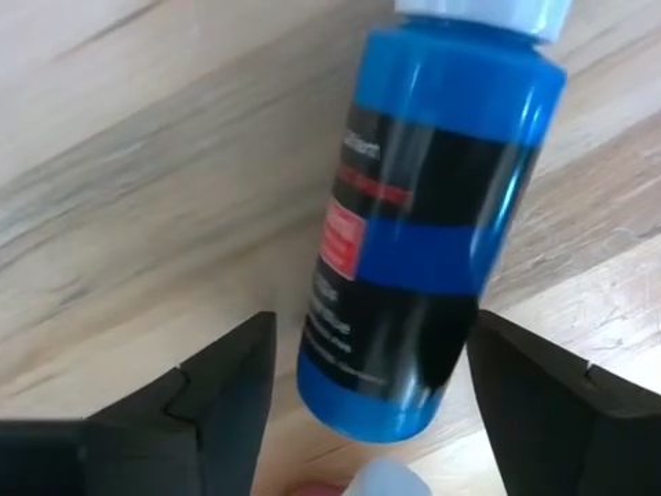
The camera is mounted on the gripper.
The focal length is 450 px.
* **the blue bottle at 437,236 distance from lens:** 7.7 cm
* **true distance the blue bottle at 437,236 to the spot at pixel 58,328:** 8.9 cm
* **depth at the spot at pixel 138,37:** 8.2 cm
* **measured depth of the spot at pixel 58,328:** 10.4 cm
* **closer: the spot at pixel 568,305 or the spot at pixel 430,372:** the spot at pixel 430,372
